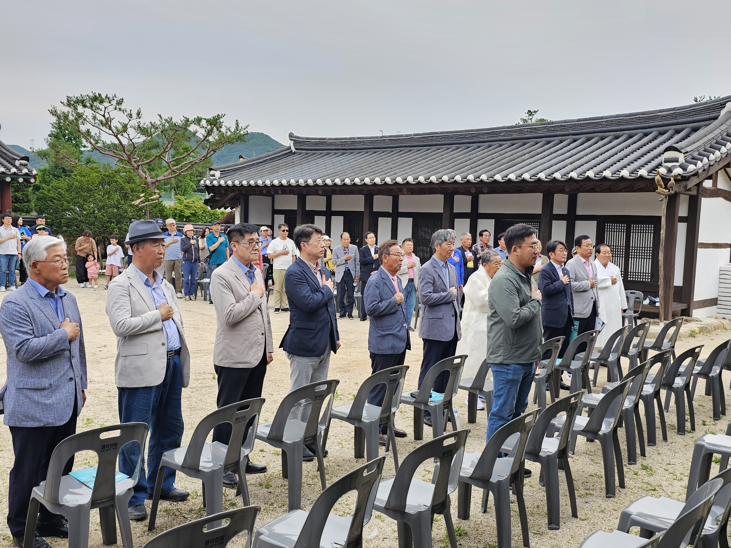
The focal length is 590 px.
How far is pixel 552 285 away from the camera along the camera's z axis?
6.26 m

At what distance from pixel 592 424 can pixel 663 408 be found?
2.55 meters

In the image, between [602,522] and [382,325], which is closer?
[602,522]

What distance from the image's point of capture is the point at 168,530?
1840mm

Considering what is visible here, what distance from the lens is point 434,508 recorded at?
301 centimetres

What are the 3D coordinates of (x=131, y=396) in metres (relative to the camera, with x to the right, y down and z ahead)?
(-1.36, 0.72, 3.46)

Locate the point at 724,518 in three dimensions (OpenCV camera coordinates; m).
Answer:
(1.62, 1.10, 2.67)

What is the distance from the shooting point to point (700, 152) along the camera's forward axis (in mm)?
10188

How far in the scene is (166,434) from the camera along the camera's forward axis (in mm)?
3764

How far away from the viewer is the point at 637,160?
36.3ft

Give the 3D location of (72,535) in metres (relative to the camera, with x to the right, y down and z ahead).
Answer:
(-1.33, 1.19, 2.70)

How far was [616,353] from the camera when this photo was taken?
6402 mm

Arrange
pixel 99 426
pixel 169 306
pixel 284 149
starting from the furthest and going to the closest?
pixel 284 149 → pixel 99 426 → pixel 169 306

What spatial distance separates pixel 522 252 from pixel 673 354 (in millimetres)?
4016

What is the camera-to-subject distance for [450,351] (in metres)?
5.31

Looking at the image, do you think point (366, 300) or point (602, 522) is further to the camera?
point (366, 300)

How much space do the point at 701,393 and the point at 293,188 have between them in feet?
34.6

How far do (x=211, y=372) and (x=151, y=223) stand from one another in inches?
155

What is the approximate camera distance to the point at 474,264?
11492 millimetres

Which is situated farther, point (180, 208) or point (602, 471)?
point (180, 208)

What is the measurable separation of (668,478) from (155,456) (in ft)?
12.0

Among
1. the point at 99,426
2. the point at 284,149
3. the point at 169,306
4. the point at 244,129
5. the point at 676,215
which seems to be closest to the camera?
the point at 169,306

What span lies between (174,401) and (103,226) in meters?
17.6
